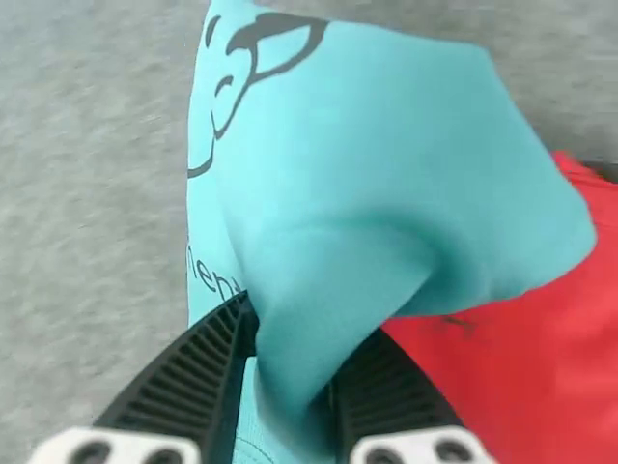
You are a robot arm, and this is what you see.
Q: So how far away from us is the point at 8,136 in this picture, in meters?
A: I'd estimate 0.320 m.
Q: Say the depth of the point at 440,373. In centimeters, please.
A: 22.4 cm, roughly.
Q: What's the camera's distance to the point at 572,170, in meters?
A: Around 0.220 m.
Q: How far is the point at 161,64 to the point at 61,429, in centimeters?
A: About 26.5 cm, straight-line.
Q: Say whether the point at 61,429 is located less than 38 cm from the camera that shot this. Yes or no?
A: yes
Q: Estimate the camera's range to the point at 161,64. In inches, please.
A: I'd say 12.5 in.
